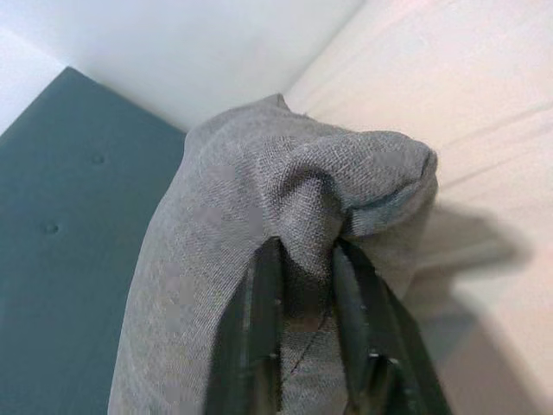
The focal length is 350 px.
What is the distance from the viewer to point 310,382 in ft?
0.37

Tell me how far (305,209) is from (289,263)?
0.055 ft

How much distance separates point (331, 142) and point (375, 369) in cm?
5.7

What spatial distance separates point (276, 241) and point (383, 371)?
48 mm

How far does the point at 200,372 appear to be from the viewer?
0.418 feet

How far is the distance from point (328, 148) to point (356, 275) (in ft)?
0.11

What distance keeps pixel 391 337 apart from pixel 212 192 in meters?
0.08

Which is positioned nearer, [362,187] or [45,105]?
[362,187]

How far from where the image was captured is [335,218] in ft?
0.33

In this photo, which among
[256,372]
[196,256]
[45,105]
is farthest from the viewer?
[45,105]

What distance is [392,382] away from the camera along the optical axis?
6.7 cm

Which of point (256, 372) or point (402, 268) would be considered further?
point (402, 268)

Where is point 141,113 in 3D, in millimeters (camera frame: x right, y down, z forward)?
(-378, -251, 974)

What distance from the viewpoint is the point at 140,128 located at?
95.3cm

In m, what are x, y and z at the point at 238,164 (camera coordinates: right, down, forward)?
(-0.013, -0.013, 0.120)

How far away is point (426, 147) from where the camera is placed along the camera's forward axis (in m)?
0.10

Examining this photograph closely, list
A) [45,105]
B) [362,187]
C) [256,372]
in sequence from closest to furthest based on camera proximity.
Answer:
1. [256,372]
2. [362,187]
3. [45,105]

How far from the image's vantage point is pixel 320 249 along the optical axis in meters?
0.10

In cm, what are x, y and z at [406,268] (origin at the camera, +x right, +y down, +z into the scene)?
(4.5, 2.3, 12.2)

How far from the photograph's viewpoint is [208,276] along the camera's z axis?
5.06 inches

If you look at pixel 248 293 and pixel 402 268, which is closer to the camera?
pixel 248 293

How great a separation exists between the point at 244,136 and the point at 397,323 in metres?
0.09

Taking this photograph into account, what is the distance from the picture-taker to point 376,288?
8.4cm
